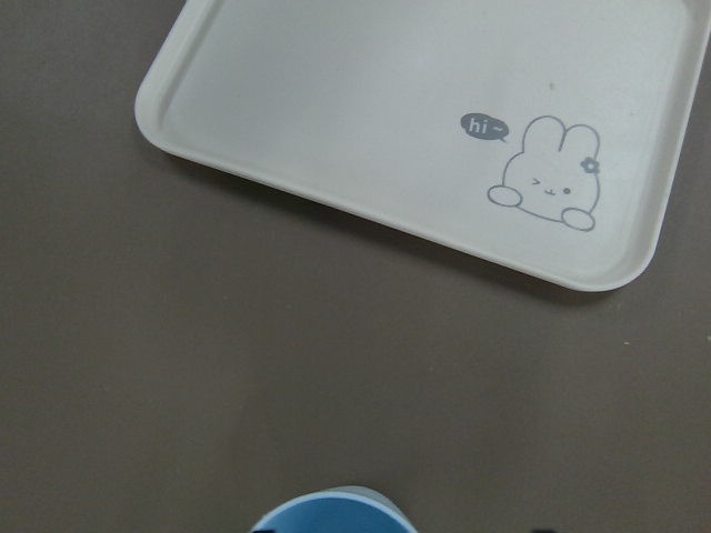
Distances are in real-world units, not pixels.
(1) How far apart, point to point, are the spot at pixel 238,518 and the spot at pixel 119,189? Roughly is fine. Tell me briefly.
Solution: Around 20 centimeters.
(2) Between the spot at pixel 280,152 and the spot at pixel 238,518, which is further from where the shot was taken? Tell me briefly.
Solution: The spot at pixel 280,152, by depth.
(3) Is the spot at pixel 490,245 more than 10 centimeters from where the picture was taken?
Solution: Yes
(4) Camera-to-spot at pixel 317,211 range? Roughly is fine. Tell me briefly.
Solution: Roughly 30 centimeters from the viewpoint.
(5) How much distance separates the camera from the spot at pixel 504,450? Roughly is fine. Answer in a sentence.
Solution: It's 26 centimeters away.
(6) The spot at pixel 574,300 is less than 10 centimeters from camera, true?
Solution: No
(7) How far is the spot at pixel 280,152 from the spot at pixel 317,211? Roughly is fine. Tell me briefly.
Solution: Approximately 4 centimeters.
